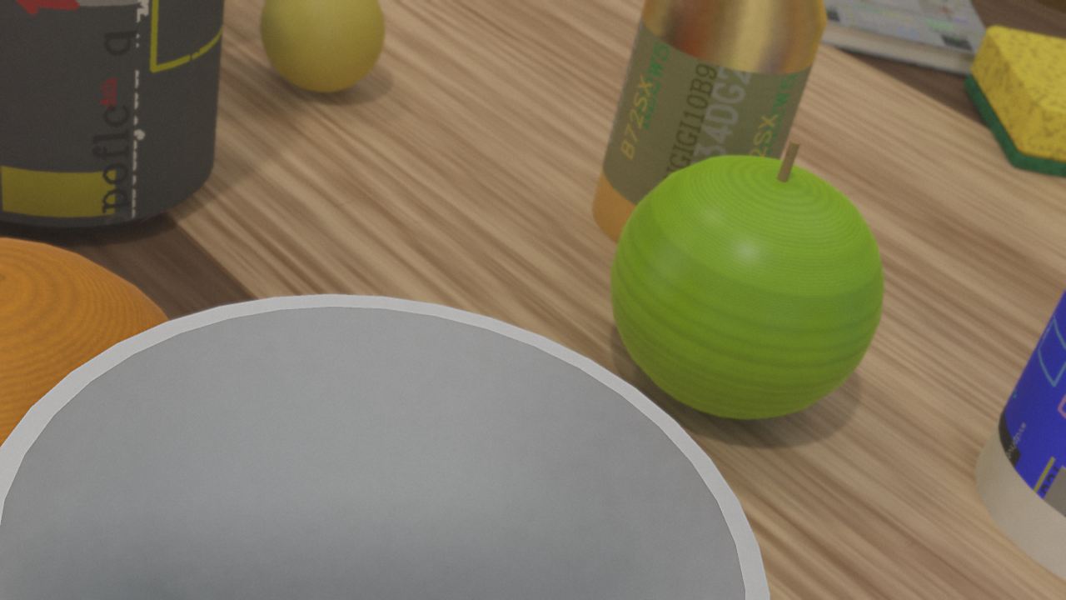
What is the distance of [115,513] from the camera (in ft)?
0.59

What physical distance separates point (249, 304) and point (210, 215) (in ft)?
0.60

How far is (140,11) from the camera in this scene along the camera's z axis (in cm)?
30.2

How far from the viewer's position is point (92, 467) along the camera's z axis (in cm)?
16.9

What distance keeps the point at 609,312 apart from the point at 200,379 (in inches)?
7.33

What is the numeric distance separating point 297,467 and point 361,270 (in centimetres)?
15.1

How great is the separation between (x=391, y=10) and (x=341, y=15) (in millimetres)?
94

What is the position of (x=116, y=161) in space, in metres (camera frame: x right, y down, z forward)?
(-0.103, -0.034, 0.321)

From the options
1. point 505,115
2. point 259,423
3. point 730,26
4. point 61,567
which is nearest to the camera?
point 61,567

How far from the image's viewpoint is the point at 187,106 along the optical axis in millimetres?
330

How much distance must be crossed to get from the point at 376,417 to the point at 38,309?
56 mm

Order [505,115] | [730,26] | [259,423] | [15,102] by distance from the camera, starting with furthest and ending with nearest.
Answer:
[505,115] > [730,26] > [15,102] > [259,423]

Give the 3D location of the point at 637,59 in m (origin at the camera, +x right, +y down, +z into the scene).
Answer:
(0.029, -0.067, 0.361)

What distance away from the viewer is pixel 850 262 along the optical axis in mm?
294

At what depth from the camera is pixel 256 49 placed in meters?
0.44

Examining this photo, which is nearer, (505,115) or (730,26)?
(730,26)

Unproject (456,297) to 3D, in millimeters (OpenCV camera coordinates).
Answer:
(-20, -1, 345)

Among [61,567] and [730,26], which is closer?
[61,567]

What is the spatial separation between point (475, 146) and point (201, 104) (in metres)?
0.10

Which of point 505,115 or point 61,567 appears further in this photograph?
point 505,115

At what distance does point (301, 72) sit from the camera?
40.7 cm

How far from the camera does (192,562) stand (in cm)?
20.0

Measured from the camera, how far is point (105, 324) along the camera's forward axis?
20.7 centimetres
